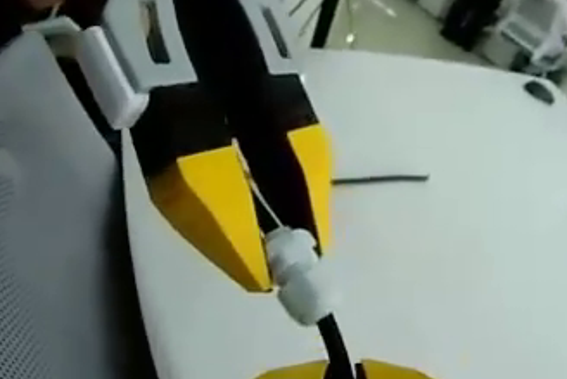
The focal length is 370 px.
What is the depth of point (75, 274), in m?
0.221
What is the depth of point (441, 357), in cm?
28.8
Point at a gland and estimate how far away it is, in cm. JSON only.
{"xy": [299, 274], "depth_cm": 10.6}
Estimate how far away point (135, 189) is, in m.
0.318
